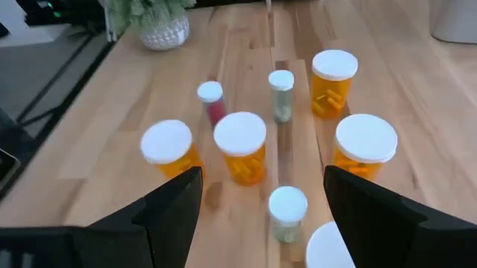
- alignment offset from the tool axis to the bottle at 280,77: right 27 millimeters, up 22 millimeters
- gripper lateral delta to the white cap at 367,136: right 84 millimeters
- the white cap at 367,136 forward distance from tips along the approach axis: 79 millimeters
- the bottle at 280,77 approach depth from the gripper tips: 162 millimeters
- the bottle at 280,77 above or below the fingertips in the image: above
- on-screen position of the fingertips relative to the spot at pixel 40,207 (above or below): above
